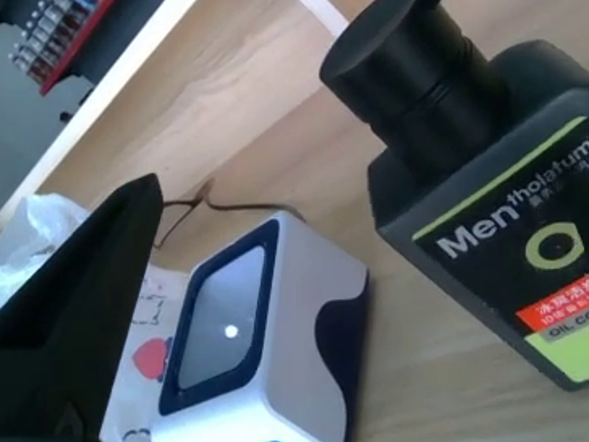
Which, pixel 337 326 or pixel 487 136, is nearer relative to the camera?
pixel 487 136

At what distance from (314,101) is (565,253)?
1.485 ft

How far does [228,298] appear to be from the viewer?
0.276 metres

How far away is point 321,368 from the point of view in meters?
0.236

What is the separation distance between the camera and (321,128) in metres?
0.506

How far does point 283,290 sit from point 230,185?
1.244 ft

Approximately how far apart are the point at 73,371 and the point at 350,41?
0.294 ft

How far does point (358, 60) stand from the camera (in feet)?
0.356

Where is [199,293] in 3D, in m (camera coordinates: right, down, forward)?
(-0.053, 0.041, 0.305)

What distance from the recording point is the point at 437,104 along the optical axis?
4.34 inches

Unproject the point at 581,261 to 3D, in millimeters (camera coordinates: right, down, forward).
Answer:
(74, 10, 130)

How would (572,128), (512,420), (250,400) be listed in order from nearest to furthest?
(572,128) < (512,420) < (250,400)

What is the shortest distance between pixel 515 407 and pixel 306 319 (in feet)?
0.318

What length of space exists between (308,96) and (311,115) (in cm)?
4.6

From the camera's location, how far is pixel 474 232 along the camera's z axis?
0.128 m

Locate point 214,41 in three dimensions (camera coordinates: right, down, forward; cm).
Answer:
(-8.1, -18.4, 54.2)

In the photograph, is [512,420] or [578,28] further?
[578,28]

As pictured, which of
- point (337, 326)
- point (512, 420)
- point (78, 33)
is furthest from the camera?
point (78, 33)

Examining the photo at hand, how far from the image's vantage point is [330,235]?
0.366 m

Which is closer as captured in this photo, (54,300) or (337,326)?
(54,300)

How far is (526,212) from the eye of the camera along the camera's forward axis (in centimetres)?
12.3

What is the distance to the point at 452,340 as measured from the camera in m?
0.224

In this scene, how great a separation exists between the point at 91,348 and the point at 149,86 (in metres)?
0.559
